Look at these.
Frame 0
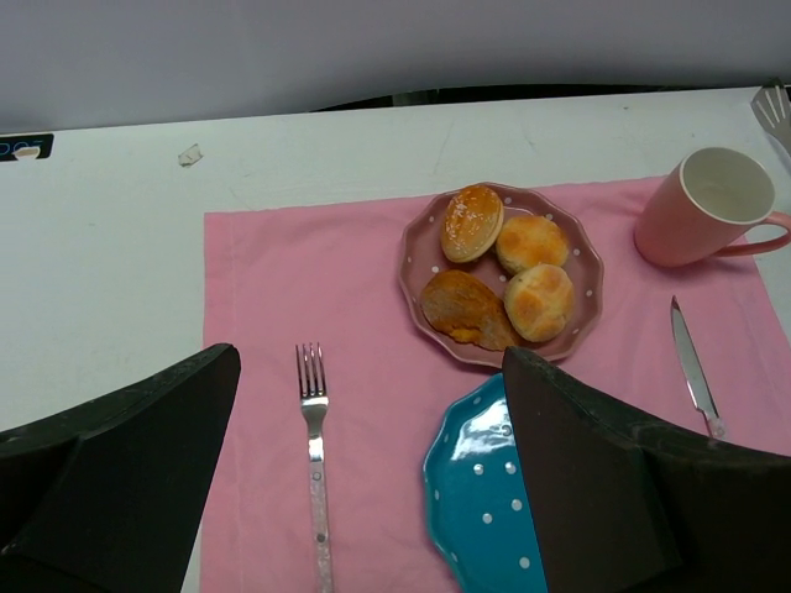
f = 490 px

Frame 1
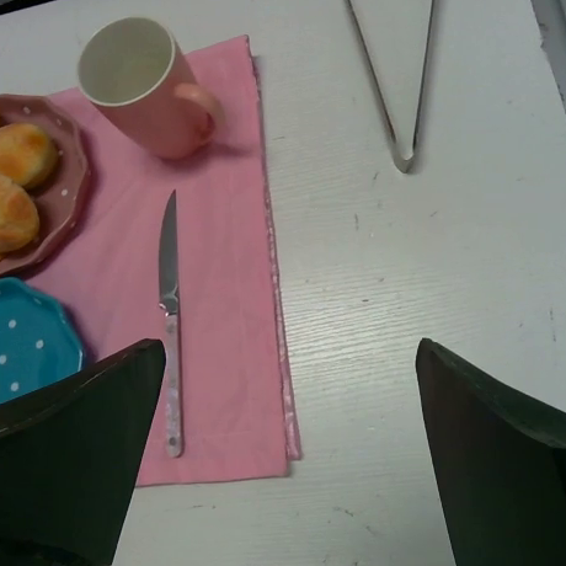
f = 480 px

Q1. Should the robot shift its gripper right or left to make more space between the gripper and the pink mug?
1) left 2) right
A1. 2

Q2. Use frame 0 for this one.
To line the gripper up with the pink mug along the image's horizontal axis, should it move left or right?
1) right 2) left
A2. 1

